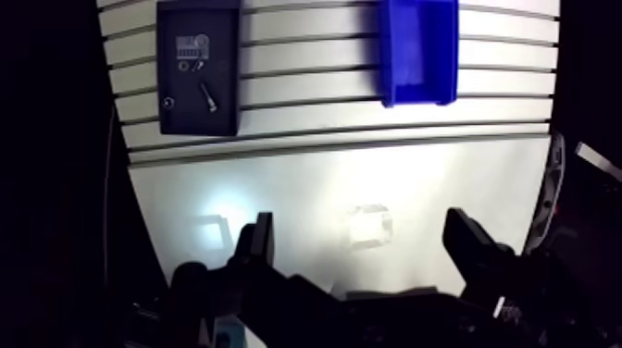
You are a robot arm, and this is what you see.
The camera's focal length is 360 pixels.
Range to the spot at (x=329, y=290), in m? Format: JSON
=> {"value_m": 0.710}
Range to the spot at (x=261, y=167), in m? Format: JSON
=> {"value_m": 0.581}
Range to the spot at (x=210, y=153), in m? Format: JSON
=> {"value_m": 0.582}
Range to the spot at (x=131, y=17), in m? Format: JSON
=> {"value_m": 0.471}
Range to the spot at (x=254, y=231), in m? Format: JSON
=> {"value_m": 0.146}
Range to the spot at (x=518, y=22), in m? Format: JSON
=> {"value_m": 0.478}
